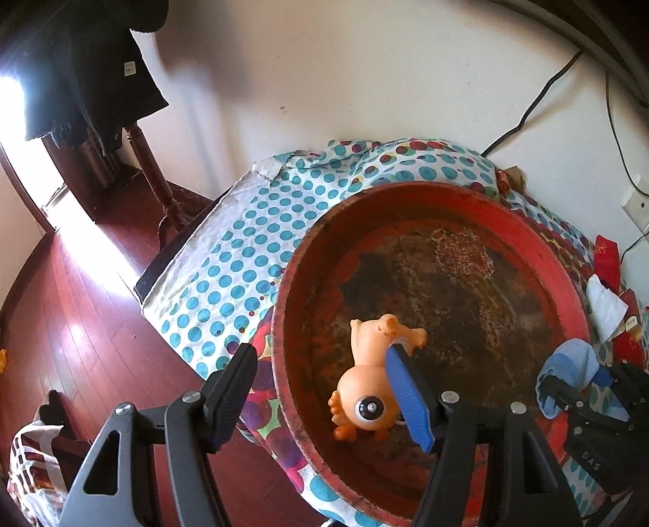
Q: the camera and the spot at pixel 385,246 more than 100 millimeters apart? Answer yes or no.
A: Yes.
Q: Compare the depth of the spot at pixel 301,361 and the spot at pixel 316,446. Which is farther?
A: The spot at pixel 301,361.
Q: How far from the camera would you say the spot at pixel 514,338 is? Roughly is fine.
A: 184 millimeters.
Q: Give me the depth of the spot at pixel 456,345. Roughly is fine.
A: 186 millimeters.
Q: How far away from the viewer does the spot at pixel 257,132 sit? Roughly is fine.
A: 585 millimeters.
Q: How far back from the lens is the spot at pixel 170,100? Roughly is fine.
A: 633 millimeters.
